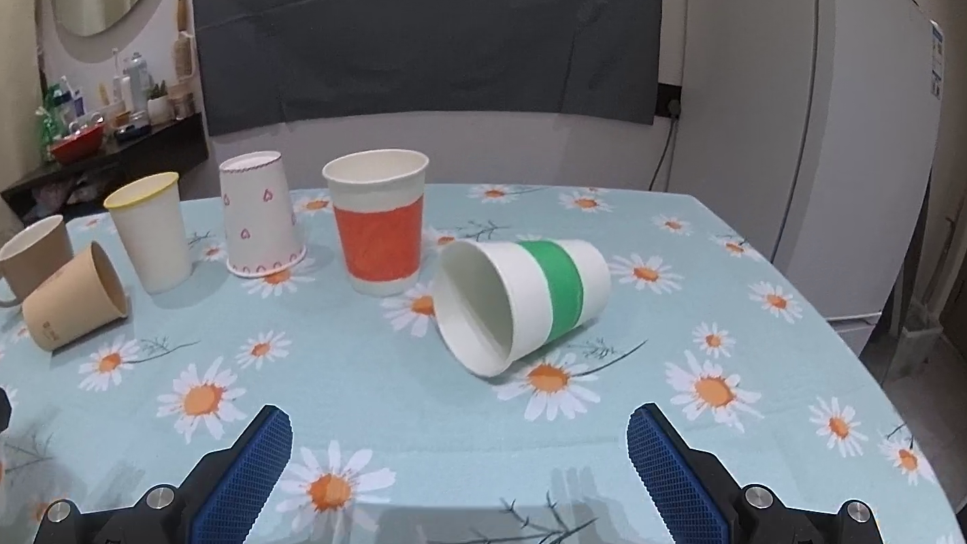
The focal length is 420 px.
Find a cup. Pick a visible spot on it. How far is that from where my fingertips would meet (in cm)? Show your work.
Where the fingertips would meet: pixel (457, 407), depth ≈ 12.9 cm
Cup: pixel (378, 190), depth ≈ 24.4 cm
Ahead = object depth - fingertip depth = 24.4 - 12.9 = 11.5 cm
Right of the fingertips ≈ -4.7 cm
Down from the fingertips ≈ -9.7 cm
Straight-line distance = sqrt(ahead^2 + right^2 + down^2) = sqrt(11.5^2 + (-4.7)^2 + (-9.7)^2) = 15.8 cm
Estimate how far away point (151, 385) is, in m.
0.21
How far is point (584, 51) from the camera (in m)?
0.83
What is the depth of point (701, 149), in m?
0.81
